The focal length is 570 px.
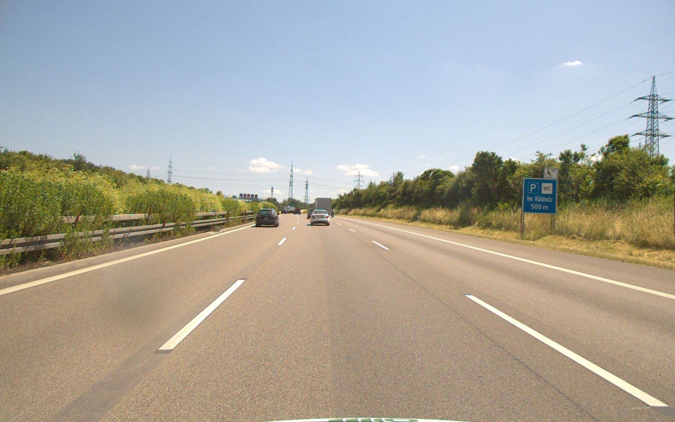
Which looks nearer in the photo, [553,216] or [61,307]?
[61,307]

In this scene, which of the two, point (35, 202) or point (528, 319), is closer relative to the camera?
point (528, 319)

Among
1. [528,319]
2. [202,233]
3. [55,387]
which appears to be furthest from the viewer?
[202,233]

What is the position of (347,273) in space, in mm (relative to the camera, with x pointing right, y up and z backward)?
(121, -1522, -13753)

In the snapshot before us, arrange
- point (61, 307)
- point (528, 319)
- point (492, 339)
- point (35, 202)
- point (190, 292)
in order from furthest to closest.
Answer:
1. point (35, 202)
2. point (190, 292)
3. point (61, 307)
4. point (528, 319)
5. point (492, 339)

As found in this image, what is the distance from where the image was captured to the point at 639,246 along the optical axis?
23753 mm

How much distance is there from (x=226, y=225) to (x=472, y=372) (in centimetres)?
3507

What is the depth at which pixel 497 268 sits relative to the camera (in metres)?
15.6

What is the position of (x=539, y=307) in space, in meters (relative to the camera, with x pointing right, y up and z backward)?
(3.24, -1.56, -9.35)

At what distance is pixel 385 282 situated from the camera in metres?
12.1

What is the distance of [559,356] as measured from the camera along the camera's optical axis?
19.9ft

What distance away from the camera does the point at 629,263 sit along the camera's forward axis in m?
18.2

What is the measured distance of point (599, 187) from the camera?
35919 mm

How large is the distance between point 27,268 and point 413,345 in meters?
9.58

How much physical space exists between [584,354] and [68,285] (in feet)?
30.9

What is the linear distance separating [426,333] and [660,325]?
140 inches

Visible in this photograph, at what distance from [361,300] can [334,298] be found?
532 mm

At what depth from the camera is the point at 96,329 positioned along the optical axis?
710cm

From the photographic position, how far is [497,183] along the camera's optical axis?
54178 millimetres

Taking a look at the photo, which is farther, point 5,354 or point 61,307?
point 61,307

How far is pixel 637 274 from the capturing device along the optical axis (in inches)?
581

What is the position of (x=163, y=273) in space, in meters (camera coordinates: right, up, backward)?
(-4.23, -1.47, -13.38)

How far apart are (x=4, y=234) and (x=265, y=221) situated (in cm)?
3225
